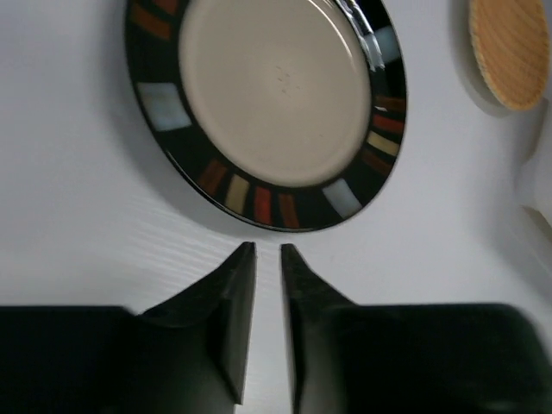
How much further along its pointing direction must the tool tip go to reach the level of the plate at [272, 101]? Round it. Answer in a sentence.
In the pointing direction, the distance still to close between the jaws and the plate at [272, 101] is 13 cm.
